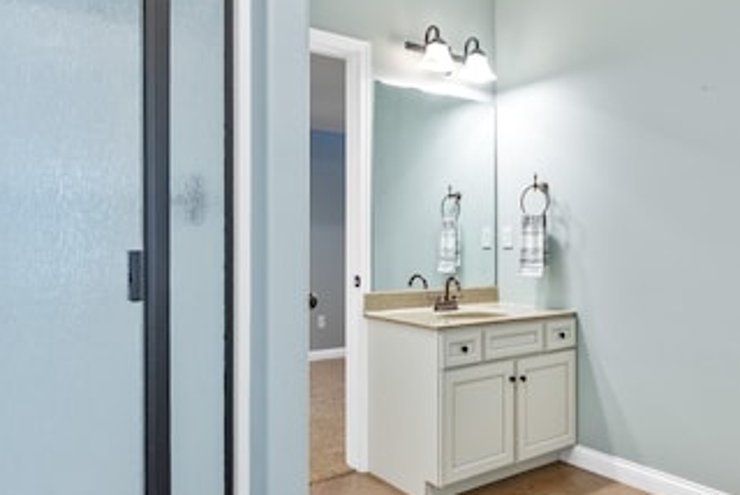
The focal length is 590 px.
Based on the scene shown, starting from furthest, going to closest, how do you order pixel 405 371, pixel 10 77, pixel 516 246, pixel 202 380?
pixel 516 246, pixel 405 371, pixel 202 380, pixel 10 77

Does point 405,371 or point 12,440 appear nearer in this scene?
point 12,440

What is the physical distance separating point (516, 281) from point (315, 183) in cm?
364

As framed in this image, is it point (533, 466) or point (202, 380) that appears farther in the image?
point (533, 466)

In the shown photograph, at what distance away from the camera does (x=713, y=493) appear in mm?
2511

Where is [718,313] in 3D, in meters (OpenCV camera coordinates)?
(1.50, 0.28, 2.50)

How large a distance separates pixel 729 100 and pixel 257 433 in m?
2.29

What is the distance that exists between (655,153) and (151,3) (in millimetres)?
2222

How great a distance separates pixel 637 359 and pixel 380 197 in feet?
4.93

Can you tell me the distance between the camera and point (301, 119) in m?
1.66

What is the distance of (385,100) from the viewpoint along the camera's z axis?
3171mm

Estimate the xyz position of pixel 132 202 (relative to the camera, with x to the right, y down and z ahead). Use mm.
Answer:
(-628, -121, 1597)

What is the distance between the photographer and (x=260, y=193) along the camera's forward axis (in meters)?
1.66

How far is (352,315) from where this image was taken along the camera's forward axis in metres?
3.10

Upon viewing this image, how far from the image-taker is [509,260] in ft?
11.3

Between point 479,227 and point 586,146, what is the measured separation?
0.78 meters

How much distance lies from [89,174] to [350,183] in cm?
167

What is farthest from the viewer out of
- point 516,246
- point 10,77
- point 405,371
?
point 516,246

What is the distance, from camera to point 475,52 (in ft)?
10.9

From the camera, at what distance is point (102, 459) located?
157 centimetres

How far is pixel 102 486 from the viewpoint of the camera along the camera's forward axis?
157 centimetres

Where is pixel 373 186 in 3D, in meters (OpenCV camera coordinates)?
(0.03, -0.32, 3.10)
